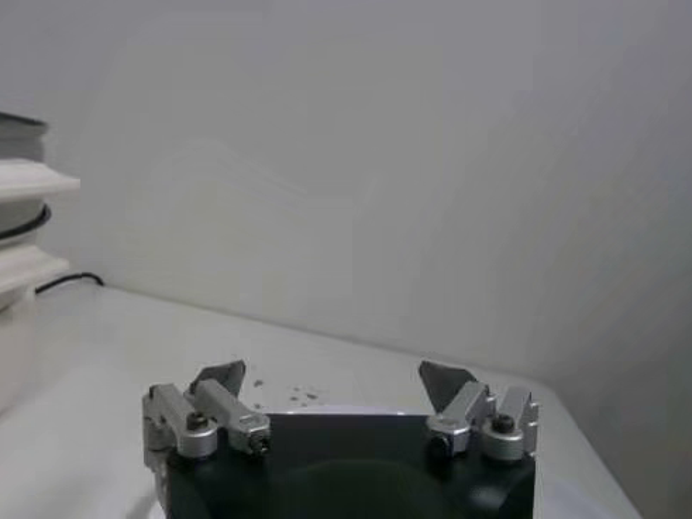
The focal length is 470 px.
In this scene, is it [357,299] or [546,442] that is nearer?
[546,442]

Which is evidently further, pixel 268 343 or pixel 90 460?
pixel 268 343

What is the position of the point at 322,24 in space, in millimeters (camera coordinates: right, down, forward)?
(-28, -266, 530)

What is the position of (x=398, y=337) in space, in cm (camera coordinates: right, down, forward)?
(6.5, 10.0, 60.4)

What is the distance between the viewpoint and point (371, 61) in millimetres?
530

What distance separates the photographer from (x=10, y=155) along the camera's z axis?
287 millimetres

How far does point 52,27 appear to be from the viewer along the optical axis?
56.4cm

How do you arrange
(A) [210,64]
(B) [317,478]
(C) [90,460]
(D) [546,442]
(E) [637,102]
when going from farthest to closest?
(A) [210,64] > (E) [637,102] > (D) [546,442] > (C) [90,460] > (B) [317,478]

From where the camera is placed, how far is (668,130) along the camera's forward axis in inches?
20.22

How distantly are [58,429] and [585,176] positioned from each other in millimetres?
565

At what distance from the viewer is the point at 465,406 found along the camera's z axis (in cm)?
17.1

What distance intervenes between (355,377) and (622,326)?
320mm

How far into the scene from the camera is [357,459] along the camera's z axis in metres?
0.142

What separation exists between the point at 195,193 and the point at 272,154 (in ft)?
0.375

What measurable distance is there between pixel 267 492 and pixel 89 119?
607 millimetres

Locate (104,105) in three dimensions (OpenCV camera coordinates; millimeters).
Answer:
(-309, -198, 577)

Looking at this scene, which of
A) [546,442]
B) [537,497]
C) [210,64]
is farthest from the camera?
[210,64]

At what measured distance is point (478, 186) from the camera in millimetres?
548

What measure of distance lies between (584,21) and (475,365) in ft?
1.315

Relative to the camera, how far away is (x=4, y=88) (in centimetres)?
58.7

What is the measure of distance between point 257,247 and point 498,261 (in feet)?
0.968

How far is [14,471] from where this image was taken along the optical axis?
0.292 metres

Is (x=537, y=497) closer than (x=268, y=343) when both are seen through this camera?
Yes
